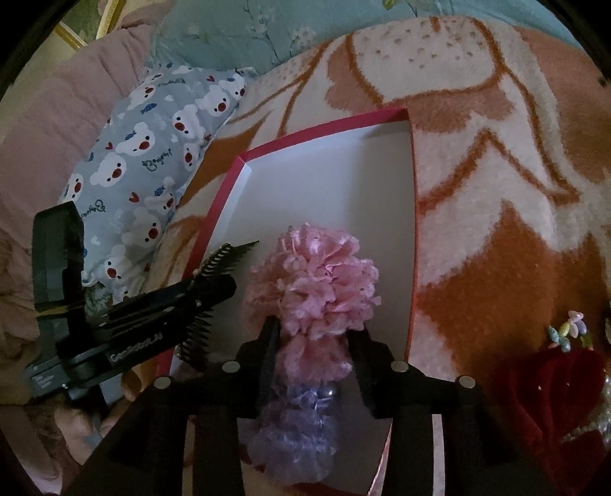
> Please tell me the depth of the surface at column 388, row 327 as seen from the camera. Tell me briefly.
About 13.4 cm from the camera.
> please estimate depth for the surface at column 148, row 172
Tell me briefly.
29.9 cm from the camera.
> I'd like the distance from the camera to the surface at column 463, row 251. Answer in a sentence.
It's about 12.4 cm away.
